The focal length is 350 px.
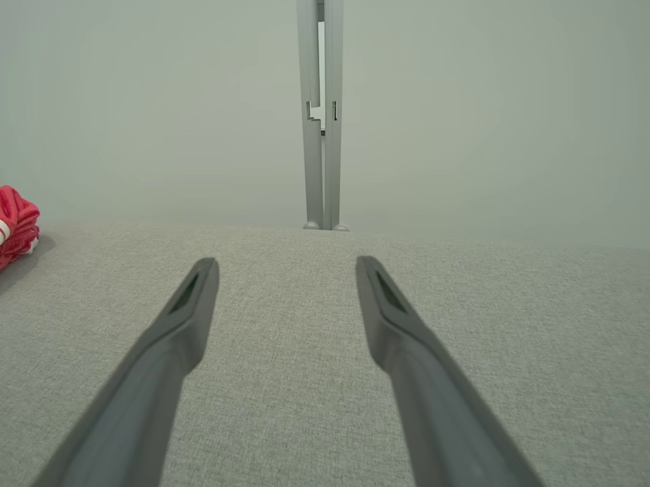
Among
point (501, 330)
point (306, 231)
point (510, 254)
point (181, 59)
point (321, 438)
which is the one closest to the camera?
point (321, 438)

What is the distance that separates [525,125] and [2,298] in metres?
0.82

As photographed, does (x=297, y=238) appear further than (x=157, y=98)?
No

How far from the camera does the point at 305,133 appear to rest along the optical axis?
72.5cm

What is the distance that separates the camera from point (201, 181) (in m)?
0.81

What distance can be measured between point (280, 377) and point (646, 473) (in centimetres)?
21.5

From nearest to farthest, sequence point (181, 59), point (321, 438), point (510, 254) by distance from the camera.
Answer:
point (321, 438) → point (510, 254) → point (181, 59)

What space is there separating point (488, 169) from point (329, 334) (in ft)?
1.82

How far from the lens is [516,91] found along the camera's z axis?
0.64m

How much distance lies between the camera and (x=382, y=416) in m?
0.23

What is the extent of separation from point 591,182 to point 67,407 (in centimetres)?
84.4

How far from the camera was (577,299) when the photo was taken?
0.34 metres

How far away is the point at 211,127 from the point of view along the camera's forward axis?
2.451 feet

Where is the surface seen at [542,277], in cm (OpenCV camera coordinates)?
(21.6, 3.4, 37.8)

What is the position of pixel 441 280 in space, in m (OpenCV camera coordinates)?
(0.114, 0.037, 0.365)

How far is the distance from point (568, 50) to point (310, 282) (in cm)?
59.0

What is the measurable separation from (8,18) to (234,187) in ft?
2.21

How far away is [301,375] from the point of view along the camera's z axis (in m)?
0.25

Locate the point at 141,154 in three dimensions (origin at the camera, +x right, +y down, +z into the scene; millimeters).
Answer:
(-452, -221, 803)

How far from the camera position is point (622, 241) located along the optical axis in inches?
28.68

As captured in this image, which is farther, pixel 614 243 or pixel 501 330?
pixel 614 243

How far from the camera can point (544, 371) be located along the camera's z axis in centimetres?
26.7

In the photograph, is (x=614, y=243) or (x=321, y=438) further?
(x=614, y=243)
